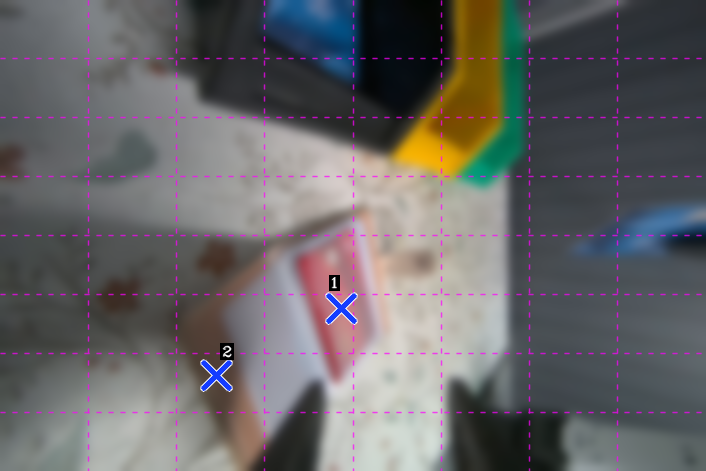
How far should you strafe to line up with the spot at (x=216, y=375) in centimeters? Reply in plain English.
The arm's lateral step to align the jaws with the spot at (x=216, y=375) is 7.3 centimetres to the left.
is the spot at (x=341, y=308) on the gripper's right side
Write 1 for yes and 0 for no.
0
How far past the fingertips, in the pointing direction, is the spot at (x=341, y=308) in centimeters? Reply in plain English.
Ignoring sideways offset, the spot at (x=341, y=308) is ahead of the fingertips along the tool axis by 7.9 centimetres.
